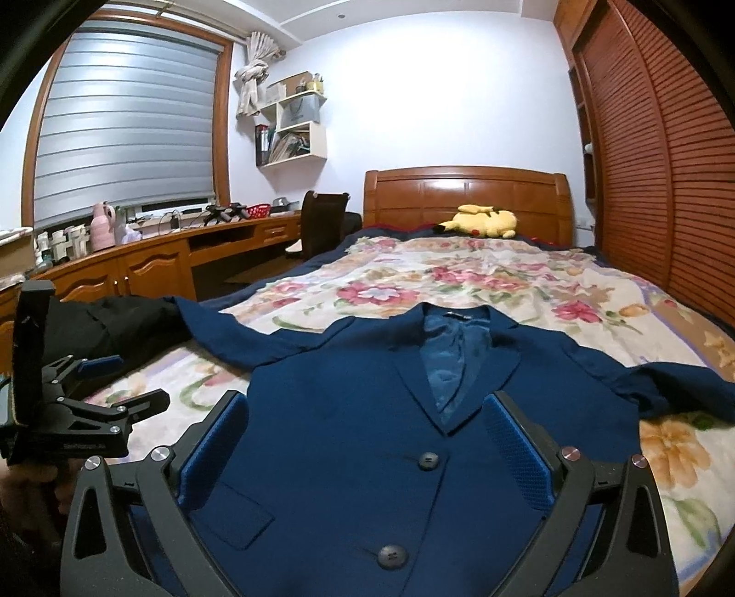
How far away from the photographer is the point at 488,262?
1.072 m

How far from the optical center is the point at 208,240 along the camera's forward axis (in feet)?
4.564

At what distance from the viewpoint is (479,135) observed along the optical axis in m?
1.633

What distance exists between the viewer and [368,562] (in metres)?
0.128

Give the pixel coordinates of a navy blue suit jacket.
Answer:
(368, 413)

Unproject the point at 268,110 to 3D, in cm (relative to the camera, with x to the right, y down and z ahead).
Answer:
(-79.4, -166.4, 190.2)

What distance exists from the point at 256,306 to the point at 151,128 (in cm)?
164.5

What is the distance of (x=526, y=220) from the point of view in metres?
1.599

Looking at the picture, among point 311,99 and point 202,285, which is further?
point 311,99

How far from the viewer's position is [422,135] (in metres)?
1.781

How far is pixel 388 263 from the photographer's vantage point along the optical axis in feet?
3.604

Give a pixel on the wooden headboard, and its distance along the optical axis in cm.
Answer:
[469, 193], 172.3 cm

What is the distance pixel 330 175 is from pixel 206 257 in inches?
49.45

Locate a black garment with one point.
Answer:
(115, 322)

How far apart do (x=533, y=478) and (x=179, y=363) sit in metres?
0.465

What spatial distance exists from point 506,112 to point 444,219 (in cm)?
95.0

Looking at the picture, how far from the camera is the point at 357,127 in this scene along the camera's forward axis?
1.924 meters

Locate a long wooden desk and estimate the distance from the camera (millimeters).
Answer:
(152, 257), 988 millimeters

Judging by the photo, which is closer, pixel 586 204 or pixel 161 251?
pixel 161 251

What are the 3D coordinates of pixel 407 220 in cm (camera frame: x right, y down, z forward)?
(29.0, -61.9, 190.1)

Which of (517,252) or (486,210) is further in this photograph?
(486,210)
